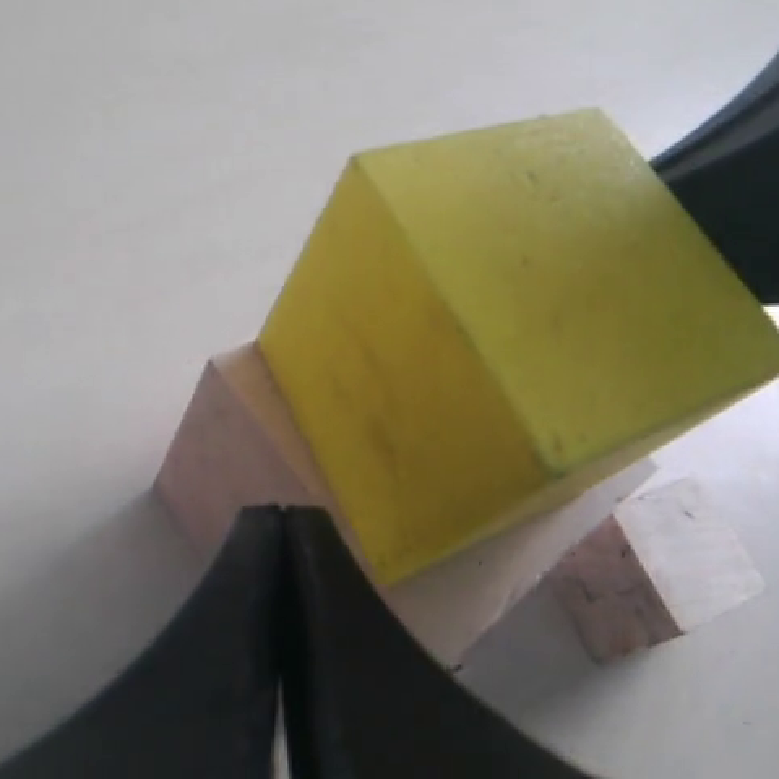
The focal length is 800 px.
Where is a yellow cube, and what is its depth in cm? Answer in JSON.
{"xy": [505, 315], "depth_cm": 12.2}
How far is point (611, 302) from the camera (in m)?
0.13
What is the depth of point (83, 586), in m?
0.22
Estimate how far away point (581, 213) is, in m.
0.14
